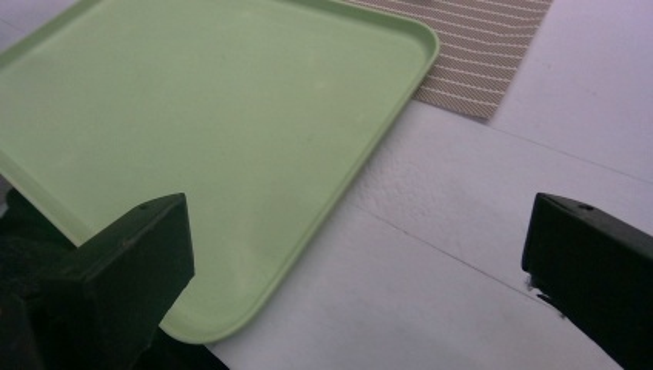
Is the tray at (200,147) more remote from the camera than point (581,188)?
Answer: yep
